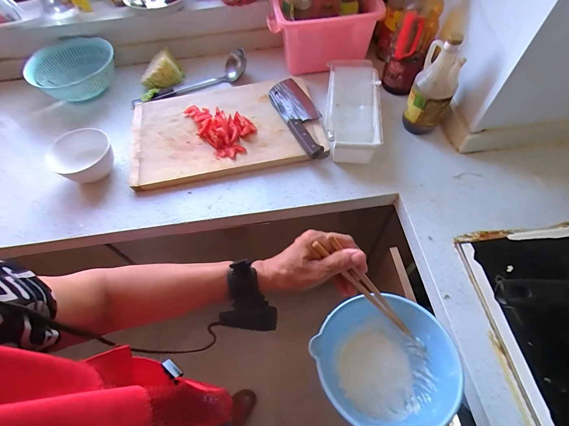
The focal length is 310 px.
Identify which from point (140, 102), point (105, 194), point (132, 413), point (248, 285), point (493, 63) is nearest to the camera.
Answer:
point (132, 413)

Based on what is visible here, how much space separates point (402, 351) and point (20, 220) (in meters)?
0.775

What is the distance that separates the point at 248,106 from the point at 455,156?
20.07 inches

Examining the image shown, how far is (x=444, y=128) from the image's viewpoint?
73.0 cm

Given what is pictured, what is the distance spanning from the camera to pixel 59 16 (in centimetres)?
79.0

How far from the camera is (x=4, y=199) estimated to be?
26.67 inches

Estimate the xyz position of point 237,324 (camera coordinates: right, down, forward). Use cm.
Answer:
(-6.0, 14.2, 38.9)

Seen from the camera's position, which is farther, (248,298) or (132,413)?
(248,298)

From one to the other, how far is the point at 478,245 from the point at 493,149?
10.26 inches

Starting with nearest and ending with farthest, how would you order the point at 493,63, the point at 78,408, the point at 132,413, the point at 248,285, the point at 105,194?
the point at 78,408 < the point at 132,413 < the point at 248,285 < the point at 493,63 < the point at 105,194

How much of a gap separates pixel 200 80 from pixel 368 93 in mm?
452

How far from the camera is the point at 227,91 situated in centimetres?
80.5

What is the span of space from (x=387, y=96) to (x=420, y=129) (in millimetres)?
170

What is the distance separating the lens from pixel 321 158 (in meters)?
0.701

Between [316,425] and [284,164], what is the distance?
3.086ft

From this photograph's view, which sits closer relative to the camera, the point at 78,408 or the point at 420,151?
the point at 78,408

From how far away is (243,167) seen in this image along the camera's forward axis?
2.230ft

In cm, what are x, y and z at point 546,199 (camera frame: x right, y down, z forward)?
(53.5, -2.7, 62.4)

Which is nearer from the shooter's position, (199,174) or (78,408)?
(78,408)

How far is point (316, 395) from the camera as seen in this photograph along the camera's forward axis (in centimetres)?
111.7

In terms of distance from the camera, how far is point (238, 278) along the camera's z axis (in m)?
0.377

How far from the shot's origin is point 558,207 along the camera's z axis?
614 millimetres

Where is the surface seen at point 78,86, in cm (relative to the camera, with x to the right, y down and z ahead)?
(-49.6, -30.6, 73.8)
